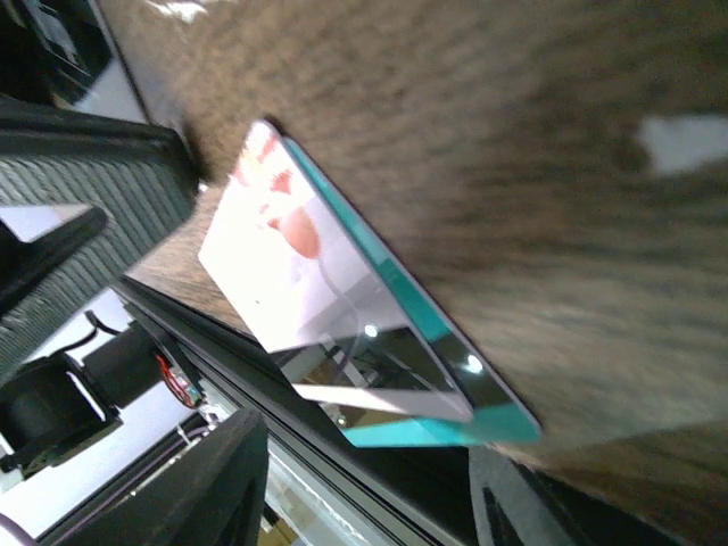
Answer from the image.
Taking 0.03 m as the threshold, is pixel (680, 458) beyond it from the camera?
Yes.
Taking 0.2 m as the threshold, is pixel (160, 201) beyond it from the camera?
No.
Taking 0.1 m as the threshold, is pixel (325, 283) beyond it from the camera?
No.
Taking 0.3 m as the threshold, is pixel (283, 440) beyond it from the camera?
No.
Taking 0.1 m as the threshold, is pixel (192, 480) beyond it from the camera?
No.
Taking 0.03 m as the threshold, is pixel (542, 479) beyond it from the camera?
Yes.
